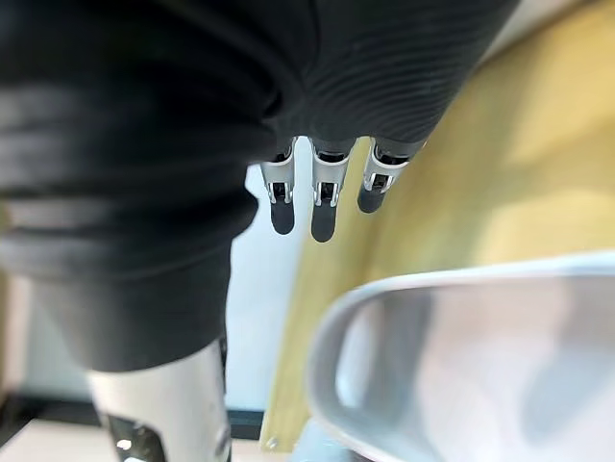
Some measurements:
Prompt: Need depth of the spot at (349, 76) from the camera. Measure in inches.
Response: Somewhere near 2 inches.

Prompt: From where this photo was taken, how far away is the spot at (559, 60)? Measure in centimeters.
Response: 13 centimeters or so.

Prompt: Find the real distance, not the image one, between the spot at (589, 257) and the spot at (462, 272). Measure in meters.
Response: ~0.03 meters

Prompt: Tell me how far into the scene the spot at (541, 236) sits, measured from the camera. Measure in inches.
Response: 5 inches from the camera.

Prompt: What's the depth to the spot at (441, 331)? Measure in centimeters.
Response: 11 centimeters.

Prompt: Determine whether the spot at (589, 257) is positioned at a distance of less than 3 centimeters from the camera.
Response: no

